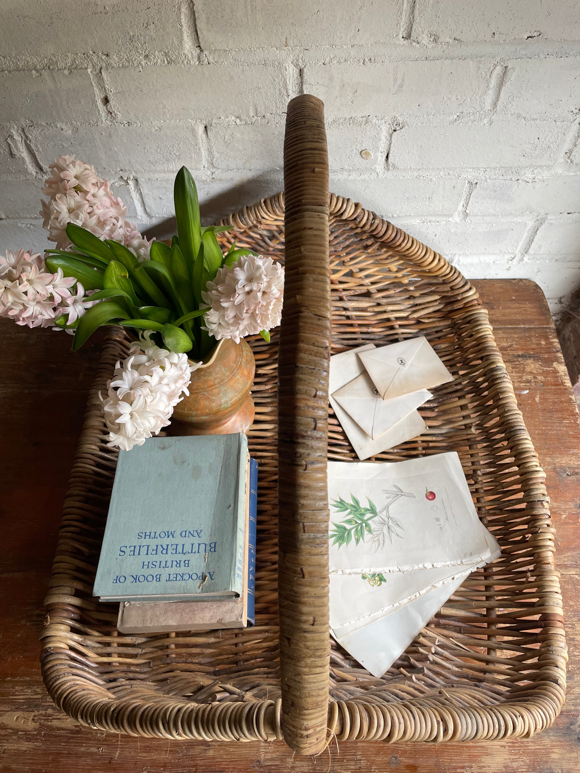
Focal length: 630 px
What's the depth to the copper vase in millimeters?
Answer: 560 millimeters.
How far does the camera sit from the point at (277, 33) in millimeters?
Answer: 587 millimeters.
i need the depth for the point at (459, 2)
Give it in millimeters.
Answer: 569 millimeters.
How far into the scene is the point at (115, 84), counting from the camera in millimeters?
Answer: 620 millimeters.
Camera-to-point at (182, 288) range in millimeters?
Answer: 524 millimeters.
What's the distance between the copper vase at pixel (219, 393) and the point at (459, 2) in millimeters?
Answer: 417 millimeters.
